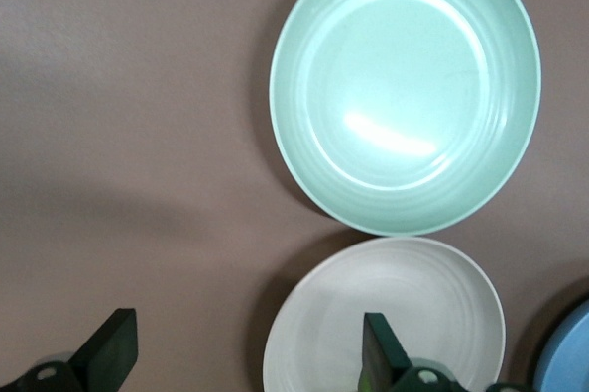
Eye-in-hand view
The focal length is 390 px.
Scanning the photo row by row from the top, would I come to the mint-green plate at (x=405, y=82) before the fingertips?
yes

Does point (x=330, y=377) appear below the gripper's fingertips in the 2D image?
yes

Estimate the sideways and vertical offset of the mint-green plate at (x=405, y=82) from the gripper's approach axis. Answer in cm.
10.5 centimeters right; 12.7 centimeters up

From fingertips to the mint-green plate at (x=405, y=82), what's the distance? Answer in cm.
20.8 centimeters

